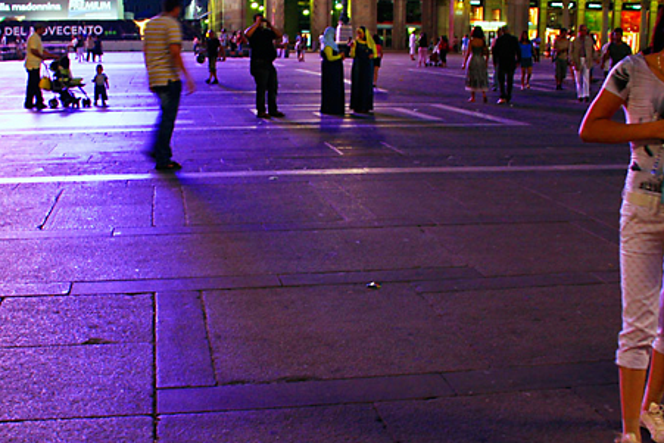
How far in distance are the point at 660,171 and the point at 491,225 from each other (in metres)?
4.05

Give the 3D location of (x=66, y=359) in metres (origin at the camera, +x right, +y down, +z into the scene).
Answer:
(-1.31, 0.69, 4.29)

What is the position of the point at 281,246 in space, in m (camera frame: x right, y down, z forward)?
(-0.38, 0.19, 6.60)

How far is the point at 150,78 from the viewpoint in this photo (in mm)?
10156

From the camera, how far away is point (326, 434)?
139 inches

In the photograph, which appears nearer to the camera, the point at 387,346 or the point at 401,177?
the point at 387,346

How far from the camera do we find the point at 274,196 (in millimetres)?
8522

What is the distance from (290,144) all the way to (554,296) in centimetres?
718

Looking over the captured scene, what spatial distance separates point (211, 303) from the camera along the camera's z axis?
205 inches

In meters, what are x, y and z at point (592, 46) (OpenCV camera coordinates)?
(5.91, -3.98, 20.07)

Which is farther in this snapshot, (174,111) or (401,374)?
(174,111)

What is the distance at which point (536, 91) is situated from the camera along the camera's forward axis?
79.7 ft

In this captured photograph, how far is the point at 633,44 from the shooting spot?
73873 mm

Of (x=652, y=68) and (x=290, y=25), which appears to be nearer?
(x=652, y=68)

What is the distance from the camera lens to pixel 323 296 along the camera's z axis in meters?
5.39

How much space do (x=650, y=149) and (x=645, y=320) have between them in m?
0.64

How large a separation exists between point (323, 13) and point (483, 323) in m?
73.3

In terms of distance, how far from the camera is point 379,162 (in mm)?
10582

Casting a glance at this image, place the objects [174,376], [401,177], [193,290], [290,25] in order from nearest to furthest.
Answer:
[174,376]
[193,290]
[401,177]
[290,25]

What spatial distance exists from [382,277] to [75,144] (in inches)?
297

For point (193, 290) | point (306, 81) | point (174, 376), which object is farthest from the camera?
point (306, 81)

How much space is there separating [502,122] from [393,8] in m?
64.1

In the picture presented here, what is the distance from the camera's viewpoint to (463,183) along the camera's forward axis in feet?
30.4
